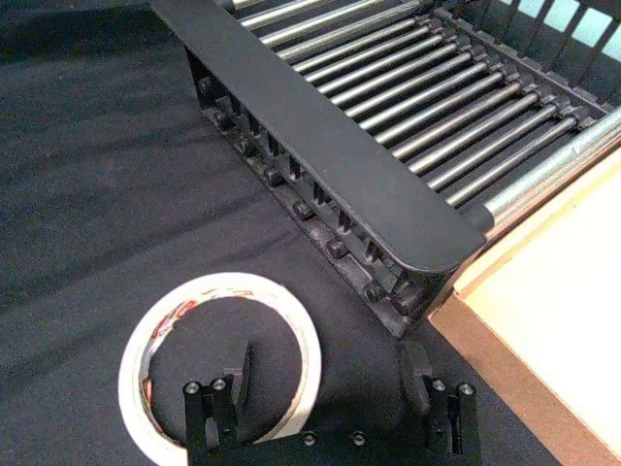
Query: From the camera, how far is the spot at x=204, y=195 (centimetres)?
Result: about 24.4 cm
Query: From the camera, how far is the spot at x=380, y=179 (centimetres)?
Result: about 13.7 cm
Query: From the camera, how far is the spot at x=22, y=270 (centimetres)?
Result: about 21.1 cm
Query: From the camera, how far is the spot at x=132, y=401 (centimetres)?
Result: about 16.5 cm
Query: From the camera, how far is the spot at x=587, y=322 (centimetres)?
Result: about 19.9 cm
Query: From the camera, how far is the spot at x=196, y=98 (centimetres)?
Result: about 29.7 cm
